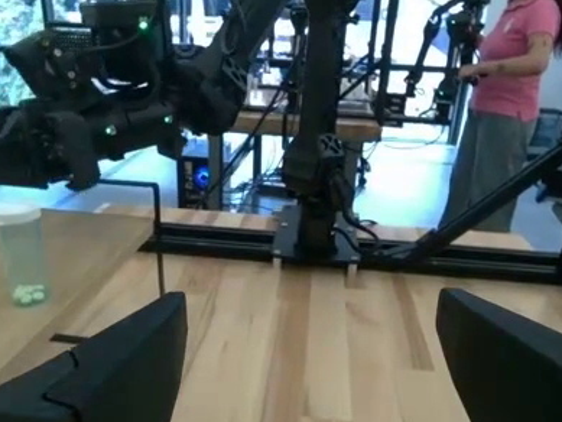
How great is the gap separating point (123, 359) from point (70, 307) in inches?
9.76

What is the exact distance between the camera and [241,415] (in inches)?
15.74

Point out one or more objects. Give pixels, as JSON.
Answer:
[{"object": "person", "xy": [512, 65]}]

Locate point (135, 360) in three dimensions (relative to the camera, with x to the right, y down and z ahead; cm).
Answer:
(-2.4, 2.4, 7.4)

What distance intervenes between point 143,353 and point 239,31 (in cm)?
46.0

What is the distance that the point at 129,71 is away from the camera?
408mm

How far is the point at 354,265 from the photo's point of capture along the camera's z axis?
0.655 meters

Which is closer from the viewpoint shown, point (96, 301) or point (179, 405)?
point (179, 405)

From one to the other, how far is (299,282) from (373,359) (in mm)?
172

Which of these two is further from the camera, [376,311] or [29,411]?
[376,311]

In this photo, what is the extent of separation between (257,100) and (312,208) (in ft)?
4.804

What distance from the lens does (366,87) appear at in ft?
8.023

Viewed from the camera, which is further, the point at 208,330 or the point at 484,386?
the point at 208,330

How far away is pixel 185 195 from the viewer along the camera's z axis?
8.344 ft

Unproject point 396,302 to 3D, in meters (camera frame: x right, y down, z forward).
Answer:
(0.147, 0.117, 0.595)

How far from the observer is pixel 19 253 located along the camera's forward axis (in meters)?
0.274

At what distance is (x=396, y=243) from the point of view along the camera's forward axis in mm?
712

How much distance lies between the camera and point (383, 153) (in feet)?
12.802
